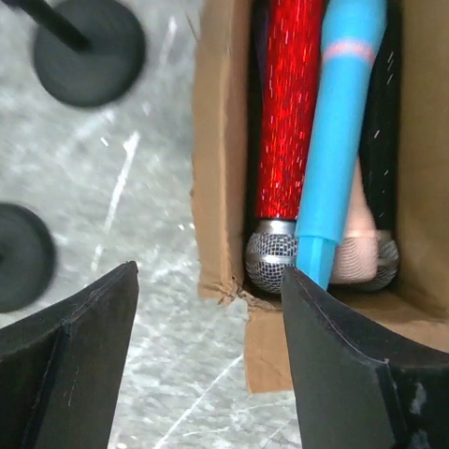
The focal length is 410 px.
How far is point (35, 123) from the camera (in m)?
0.397
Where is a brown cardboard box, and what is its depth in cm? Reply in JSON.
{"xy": [445, 117], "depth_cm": 26.6}
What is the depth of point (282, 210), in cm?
28.4
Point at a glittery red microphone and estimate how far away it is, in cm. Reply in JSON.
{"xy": [283, 109], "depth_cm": 29.2}
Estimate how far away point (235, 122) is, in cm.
26.4
